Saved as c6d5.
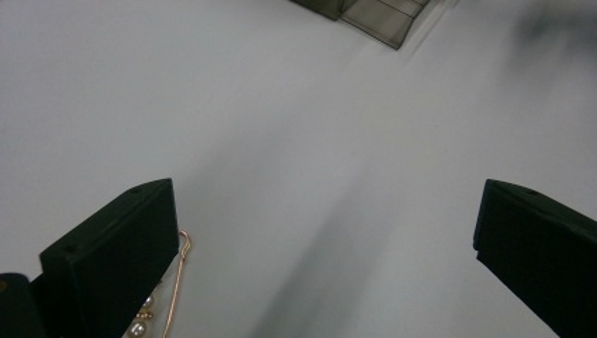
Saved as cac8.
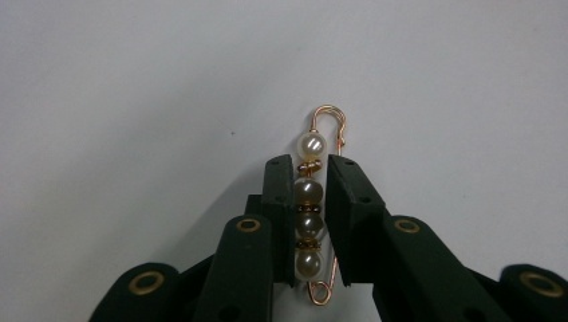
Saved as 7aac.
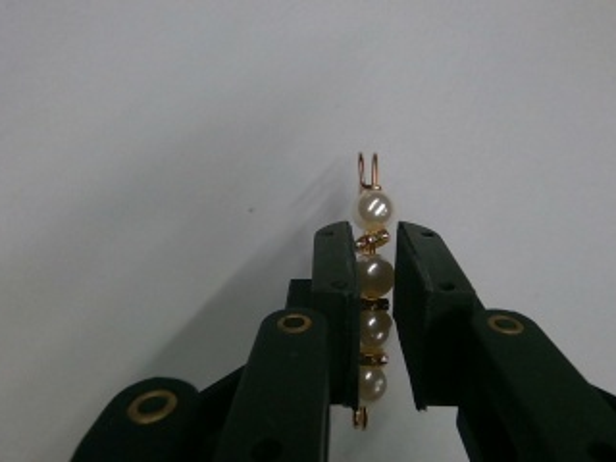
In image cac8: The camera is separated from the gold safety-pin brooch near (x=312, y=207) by ninety-seven millimetres.
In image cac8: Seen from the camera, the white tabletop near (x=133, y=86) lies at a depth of one hundred twenty-six millimetres.
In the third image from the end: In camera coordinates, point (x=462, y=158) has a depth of two hundred twenty-one millimetres.
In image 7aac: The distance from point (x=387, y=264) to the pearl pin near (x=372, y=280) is five millimetres.
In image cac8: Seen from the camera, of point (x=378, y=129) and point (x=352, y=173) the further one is point (x=378, y=129).
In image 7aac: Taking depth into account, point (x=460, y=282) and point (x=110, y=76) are one hundred forty-four millimetres apart.
